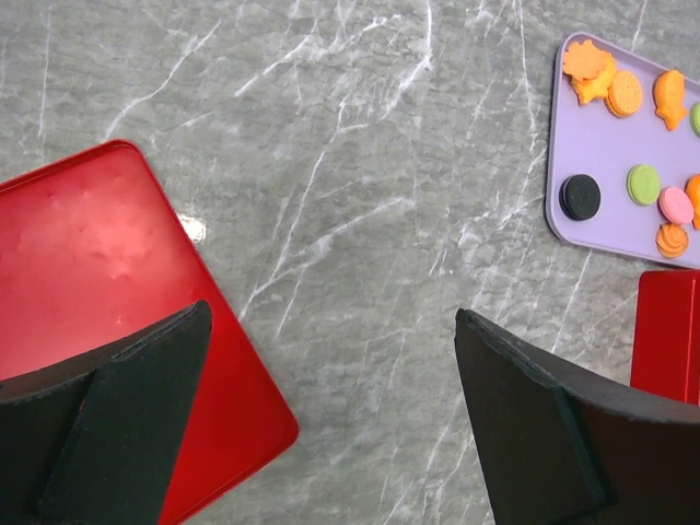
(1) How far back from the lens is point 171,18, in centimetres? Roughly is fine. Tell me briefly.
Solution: Looking through the camera, point 171,18 is about 31 centimetres away.
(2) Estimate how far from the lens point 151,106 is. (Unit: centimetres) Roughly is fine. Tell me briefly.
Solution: From the lens, point 151,106 is about 30 centimetres away.
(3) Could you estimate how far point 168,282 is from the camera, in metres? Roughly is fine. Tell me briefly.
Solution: The distance from the camera to point 168,282 is 0.30 metres.
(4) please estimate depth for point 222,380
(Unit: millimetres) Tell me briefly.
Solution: From where the picture was taken, point 222,380 is about 307 millimetres away.
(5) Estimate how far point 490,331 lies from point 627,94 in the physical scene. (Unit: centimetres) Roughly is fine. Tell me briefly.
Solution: The vector from point 627,94 to point 490,331 has a length of 47 centimetres.
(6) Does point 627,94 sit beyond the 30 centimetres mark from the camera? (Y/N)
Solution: Y
